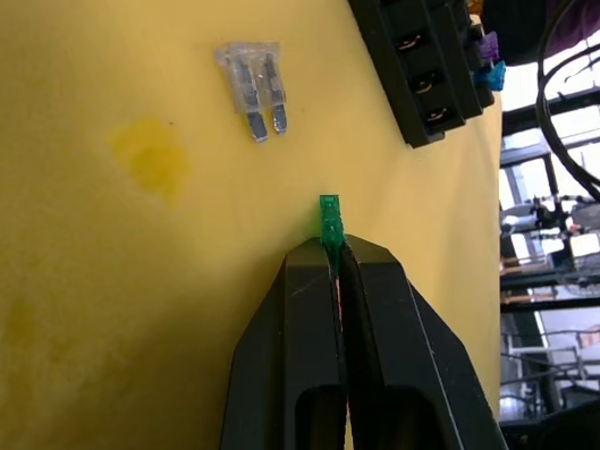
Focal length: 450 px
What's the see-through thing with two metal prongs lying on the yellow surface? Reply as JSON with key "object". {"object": "clear blade fuse"}
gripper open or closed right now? Closed, on a small green part
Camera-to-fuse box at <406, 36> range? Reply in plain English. 16.2 cm, roughly.
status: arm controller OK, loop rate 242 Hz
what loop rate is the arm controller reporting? 242 Hz
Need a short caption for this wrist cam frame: Gripper holding a green fuse over a yellow surface
